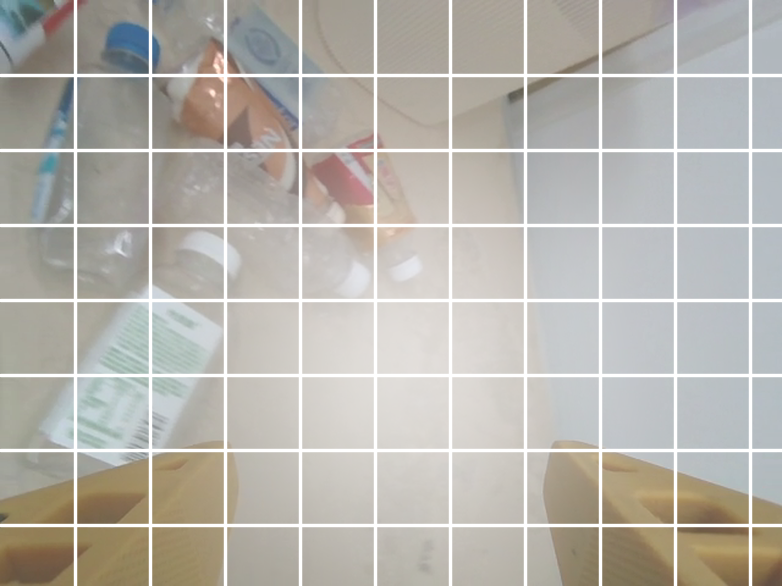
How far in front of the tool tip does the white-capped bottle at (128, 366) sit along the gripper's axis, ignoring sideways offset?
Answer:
Approximately 14.1 centimetres
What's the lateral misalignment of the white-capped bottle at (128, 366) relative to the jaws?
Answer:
Left 14.2 centimetres
